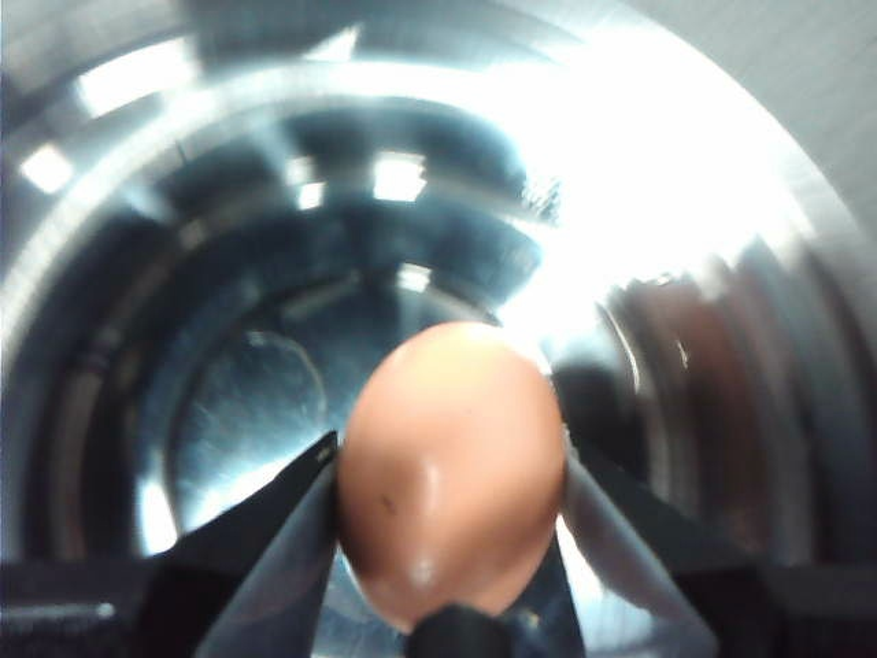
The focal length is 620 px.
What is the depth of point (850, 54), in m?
0.27
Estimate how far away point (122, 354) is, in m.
0.18
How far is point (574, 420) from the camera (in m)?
0.19
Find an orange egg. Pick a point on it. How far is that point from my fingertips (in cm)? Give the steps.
Where the fingertips would meet: pixel (448, 446), depth ≈ 13.4 cm
Orange egg: pixel (452, 458), depth ≈ 9.9 cm
Forward = object depth - fingertip depth = 9.9 - 13.4 = -3.5 cm
Right of the fingertips ≈ 0.1 cm
Down from the fingertips ≈ -0.5 cm
Distance = √(forward² + right² + down²) = √((-3.5)² + 0.1² + (-0.5)²) = 3.5 cm
